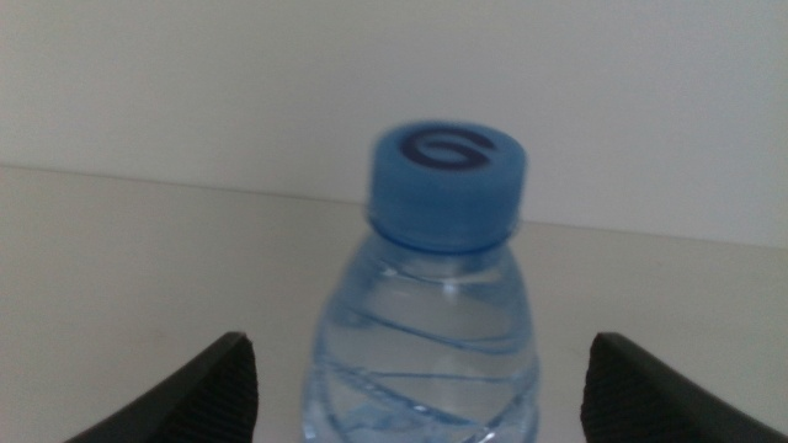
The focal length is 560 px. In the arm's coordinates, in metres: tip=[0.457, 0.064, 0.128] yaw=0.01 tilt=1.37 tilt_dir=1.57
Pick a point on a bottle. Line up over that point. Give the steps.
Bottle: pixel (437, 283)
Going straight down, the gripper lands: below the image
Offset right in the image ≈ 0.023 m
Offset up in the image ≈ 0.174 m
Image right, in the arm's axes = (cos(yaw), sin(yaw)) = (cos(0.01), sin(0.01)) = (1.000, 0.010)
Image up, in the arm's axes = (-sin(yaw), cos(yaw)) = (-0.010, 1.000)
Move = offset right × image right + offset up × image up = 0.023 × (1.000, 0.010) + 0.174 × (-0.010, 1.000) = (0.021, 0.174) m
Goal = tip + move = (0.457, 0.064) + (0.021, 0.174) = (0.478, 0.238) m
Distance to move = √(0.021² + 0.174²) = 0.175 m
Lined up before moving (within 0.02 m)? 0.175 ≥ 0.02, so no
